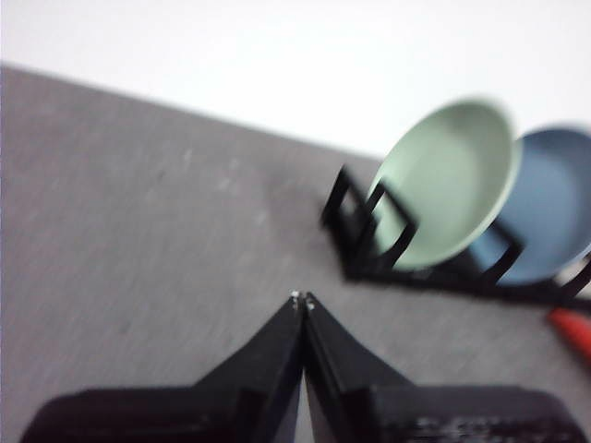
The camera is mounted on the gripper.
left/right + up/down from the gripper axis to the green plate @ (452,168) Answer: 173 millimetres to the right, then 39 millimetres down
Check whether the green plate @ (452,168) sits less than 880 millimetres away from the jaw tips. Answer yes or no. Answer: Yes
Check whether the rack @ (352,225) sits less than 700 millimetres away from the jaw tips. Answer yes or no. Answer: Yes
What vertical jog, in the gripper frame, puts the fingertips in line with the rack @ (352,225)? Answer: 95 millimetres down
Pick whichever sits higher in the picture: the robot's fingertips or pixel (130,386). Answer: The robot's fingertips
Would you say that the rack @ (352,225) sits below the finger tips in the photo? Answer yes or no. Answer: No
